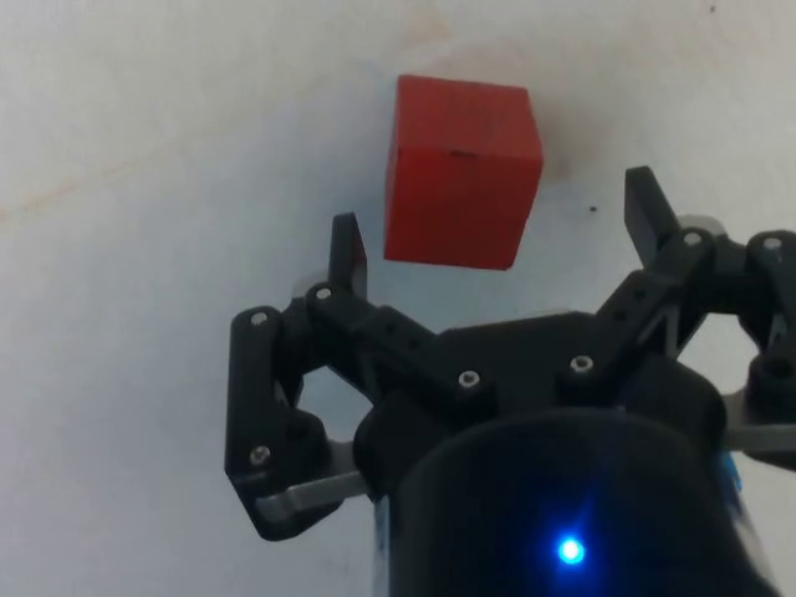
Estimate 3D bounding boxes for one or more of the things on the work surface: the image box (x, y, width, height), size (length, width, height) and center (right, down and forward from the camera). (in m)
- red cube: [384, 76, 160, 194], [0.049, 0.046, 0.053], [0.020, -0.047, 0.276] m

